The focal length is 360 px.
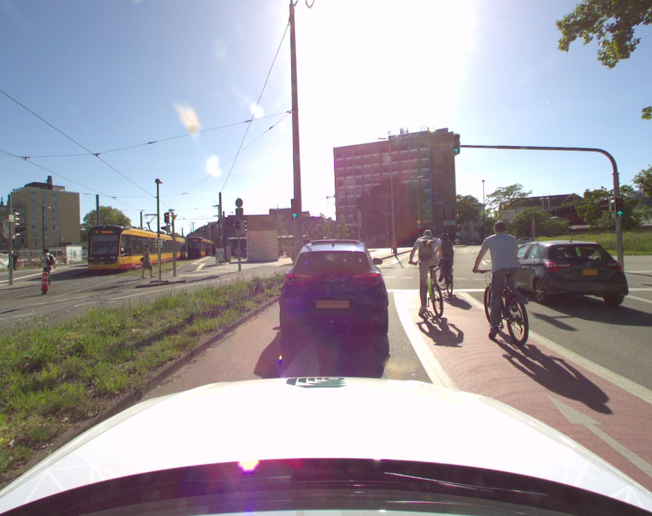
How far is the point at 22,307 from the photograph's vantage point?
33.3ft

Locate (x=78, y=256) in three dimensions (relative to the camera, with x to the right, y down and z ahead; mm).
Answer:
(-37113, -196, 51356)

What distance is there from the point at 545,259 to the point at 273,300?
6.60m

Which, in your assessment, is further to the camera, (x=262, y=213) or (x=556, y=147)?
(x=262, y=213)

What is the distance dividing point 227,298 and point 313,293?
3538 millimetres

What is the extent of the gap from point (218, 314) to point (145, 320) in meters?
1.29

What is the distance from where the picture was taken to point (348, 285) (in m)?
5.51

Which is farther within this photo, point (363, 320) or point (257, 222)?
point (257, 222)

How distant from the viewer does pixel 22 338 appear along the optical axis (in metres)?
5.19

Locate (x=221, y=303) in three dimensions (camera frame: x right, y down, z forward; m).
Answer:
(-2.41, 1.01, 8.01)

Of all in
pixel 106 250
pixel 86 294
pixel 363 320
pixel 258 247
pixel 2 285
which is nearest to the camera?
pixel 363 320

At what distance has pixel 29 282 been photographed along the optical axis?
728 inches

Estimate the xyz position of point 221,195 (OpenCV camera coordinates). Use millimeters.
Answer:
(-11156, -6437, 36615)

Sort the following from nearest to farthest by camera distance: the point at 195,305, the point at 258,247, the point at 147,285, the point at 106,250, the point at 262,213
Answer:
the point at 195,305 < the point at 147,285 < the point at 106,250 < the point at 258,247 < the point at 262,213

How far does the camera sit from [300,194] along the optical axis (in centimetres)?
1437

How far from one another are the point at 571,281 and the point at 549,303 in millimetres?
849

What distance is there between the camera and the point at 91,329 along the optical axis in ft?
17.9

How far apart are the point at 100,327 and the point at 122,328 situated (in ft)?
1.04

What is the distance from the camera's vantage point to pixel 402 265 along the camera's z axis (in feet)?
70.8

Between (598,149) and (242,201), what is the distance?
18.3 metres

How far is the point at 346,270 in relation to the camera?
5574 mm

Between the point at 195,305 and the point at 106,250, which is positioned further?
the point at 106,250

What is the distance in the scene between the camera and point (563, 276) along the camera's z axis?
27.4 ft
